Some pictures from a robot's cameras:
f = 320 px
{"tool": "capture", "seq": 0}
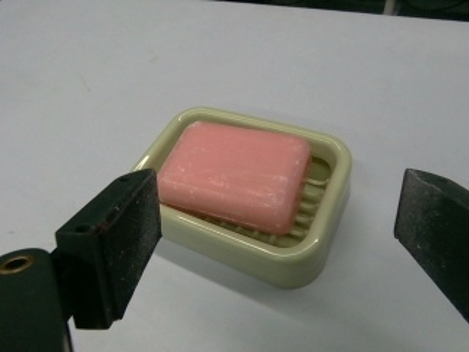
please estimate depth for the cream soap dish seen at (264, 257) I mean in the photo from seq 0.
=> Depth: 152 mm.
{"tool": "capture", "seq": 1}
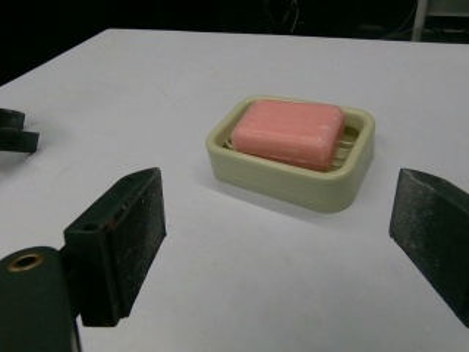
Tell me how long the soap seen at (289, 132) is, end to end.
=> I make the soap seen at (289, 132) about 76 mm.
